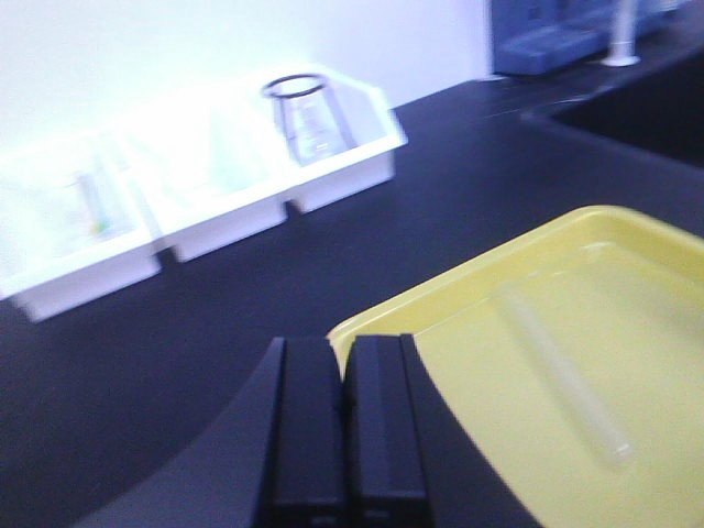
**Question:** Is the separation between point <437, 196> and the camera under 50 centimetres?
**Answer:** No.

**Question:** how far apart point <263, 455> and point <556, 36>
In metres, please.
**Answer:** The distance is about 1.03 metres.

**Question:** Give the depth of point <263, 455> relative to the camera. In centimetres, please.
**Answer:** Looks like 8 centimetres.

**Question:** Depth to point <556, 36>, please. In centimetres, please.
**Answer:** It's about 95 centimetres away.

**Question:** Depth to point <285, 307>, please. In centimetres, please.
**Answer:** Looks like 53 centimetres.

